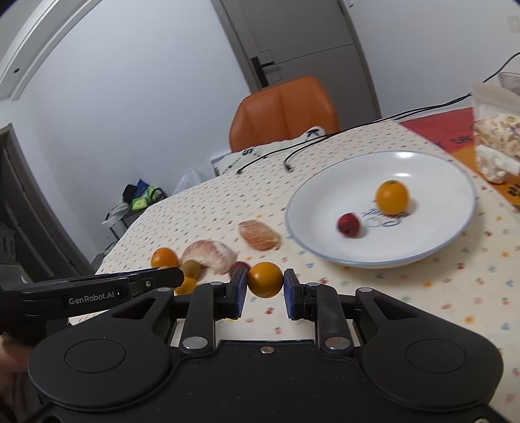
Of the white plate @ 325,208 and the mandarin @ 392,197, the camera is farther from the white plate.
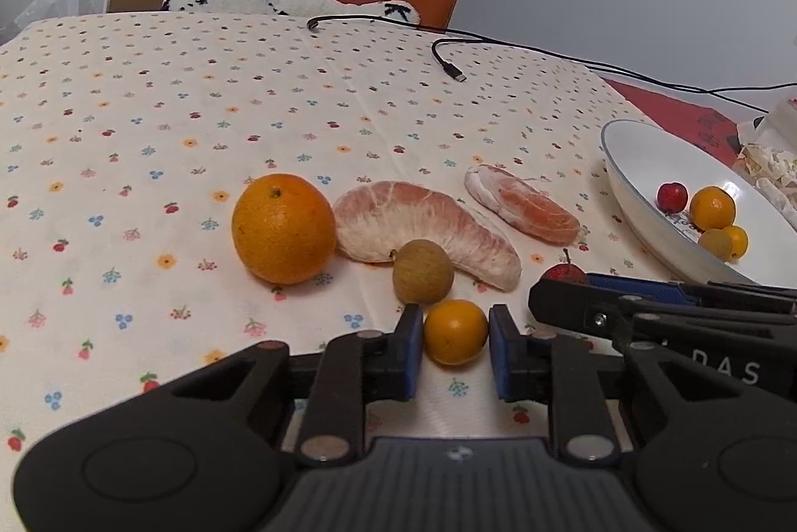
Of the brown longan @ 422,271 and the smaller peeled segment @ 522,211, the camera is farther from the smaller peeled segment.
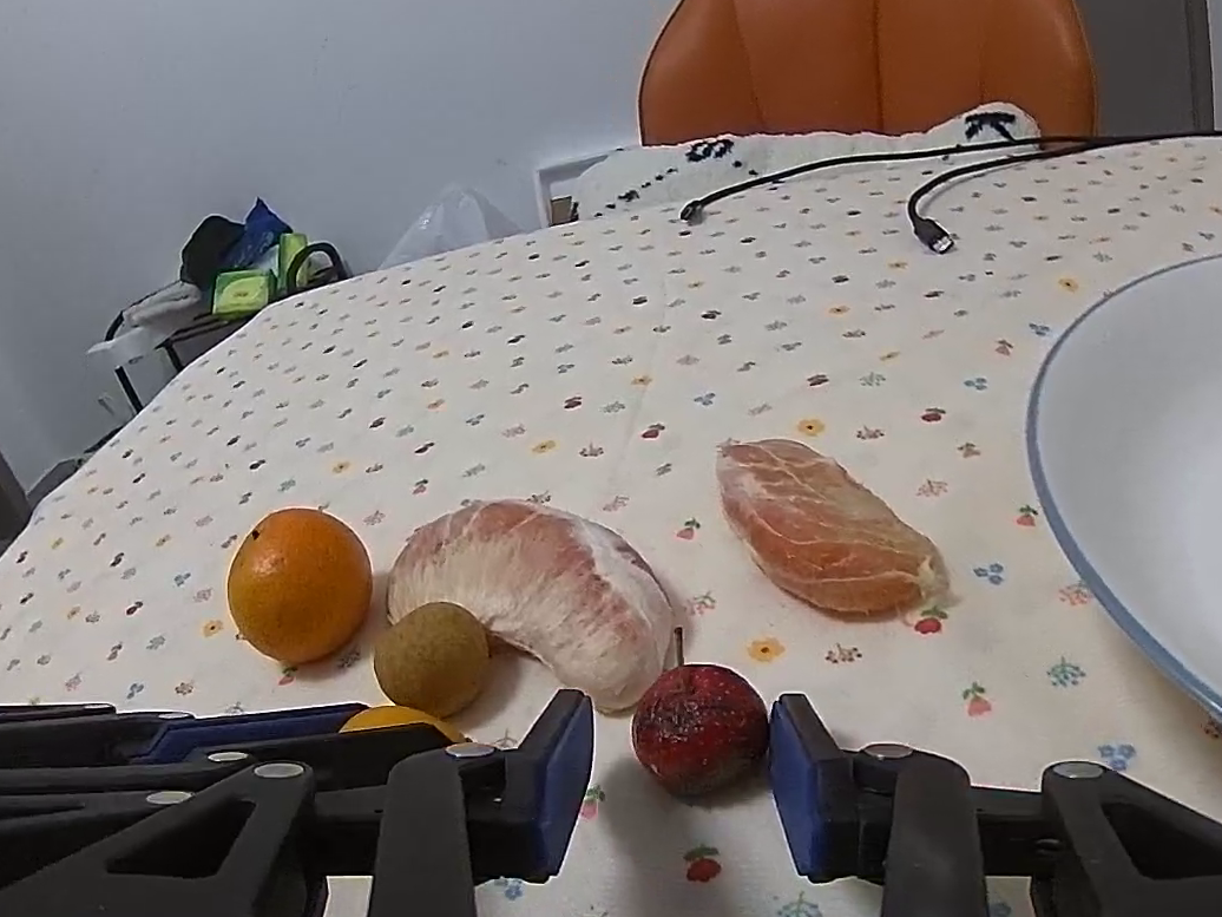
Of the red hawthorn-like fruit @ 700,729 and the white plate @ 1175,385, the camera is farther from the white plate.
